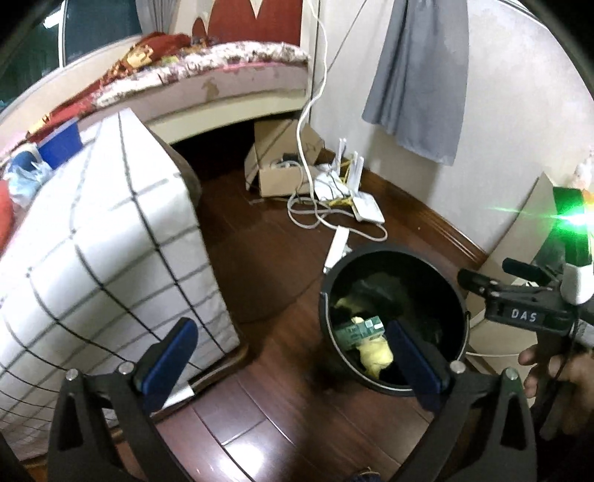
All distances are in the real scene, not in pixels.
Point (312, 76) and point (229, 335) sit about 98 cm from each other.
Measured from the camera, point (439, 212) is 69 cm away.
Of point (163, 418) and point (364, 144), the camera is closer to point (163, 418).
The real-world distance between point (163, 418) and point (287, 309) is approximately 41 cm.
The scene depth at point (287, 309) is 54 cm.
Seen from the camera, point (229, 335) lies at a depth of 28 cm.
